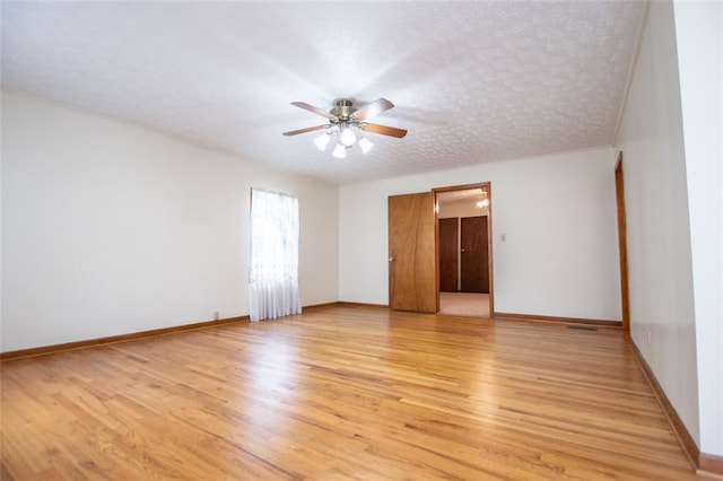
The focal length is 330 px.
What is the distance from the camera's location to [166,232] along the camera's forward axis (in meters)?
4.23

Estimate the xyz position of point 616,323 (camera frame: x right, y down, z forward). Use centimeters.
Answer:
(351, 114, 448)

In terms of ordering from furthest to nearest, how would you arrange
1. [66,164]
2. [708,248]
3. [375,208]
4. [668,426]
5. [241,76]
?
1. [375,208]
2. [66,164]
3. [241,76]
4. [668,426]
5. [708,248]

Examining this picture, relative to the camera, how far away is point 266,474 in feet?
4.67

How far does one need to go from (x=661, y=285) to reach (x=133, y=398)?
356cm

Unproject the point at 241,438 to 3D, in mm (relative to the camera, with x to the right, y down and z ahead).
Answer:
(-633, 1042, 1711)

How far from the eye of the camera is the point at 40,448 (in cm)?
164

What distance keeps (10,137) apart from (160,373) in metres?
2.70

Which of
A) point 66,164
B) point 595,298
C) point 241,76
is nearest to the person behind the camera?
point 241,76

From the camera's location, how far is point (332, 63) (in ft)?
8.73

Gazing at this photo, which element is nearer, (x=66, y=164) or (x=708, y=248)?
(x=708, y=248)

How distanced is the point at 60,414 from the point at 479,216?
30.2ft

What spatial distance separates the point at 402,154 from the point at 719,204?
3886 mm

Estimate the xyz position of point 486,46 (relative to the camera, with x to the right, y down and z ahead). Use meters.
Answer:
(0.94, -1.47, 2.46)

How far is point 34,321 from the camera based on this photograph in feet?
10.5

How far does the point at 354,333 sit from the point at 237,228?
2477 mm

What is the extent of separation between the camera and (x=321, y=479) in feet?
4.56

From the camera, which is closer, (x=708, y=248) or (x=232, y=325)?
(x=708, y=248)

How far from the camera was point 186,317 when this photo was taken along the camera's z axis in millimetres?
4402

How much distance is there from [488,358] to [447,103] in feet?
8.40

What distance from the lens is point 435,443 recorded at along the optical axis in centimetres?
166

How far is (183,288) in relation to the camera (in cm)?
438

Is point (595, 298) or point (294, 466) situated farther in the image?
point (595, 298)
